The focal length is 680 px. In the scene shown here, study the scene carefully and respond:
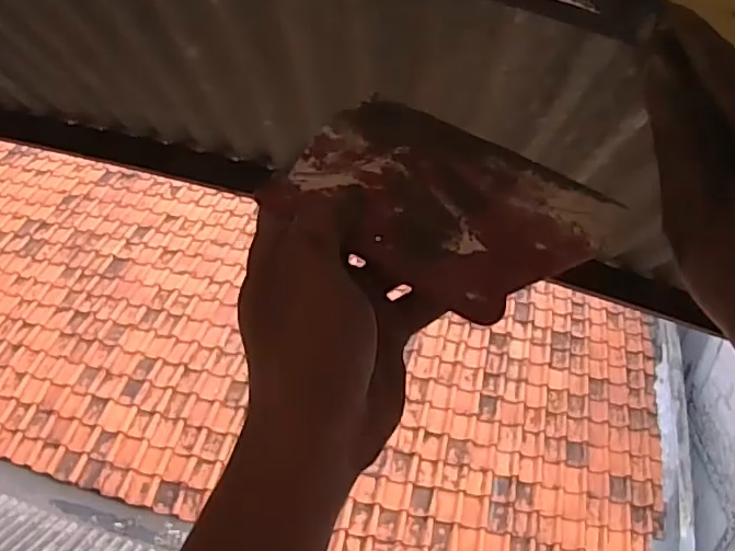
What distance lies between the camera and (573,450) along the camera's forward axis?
461.3 cm

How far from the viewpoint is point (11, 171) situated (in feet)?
20.397

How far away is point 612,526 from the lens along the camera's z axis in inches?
166.52

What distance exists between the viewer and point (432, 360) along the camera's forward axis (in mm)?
4962

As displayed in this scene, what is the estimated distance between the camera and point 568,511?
429.8 cm

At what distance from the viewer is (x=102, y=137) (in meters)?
1.306

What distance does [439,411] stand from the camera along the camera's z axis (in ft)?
15.212

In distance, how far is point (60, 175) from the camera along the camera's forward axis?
20.093 feet

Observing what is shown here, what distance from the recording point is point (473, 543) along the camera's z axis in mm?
3932
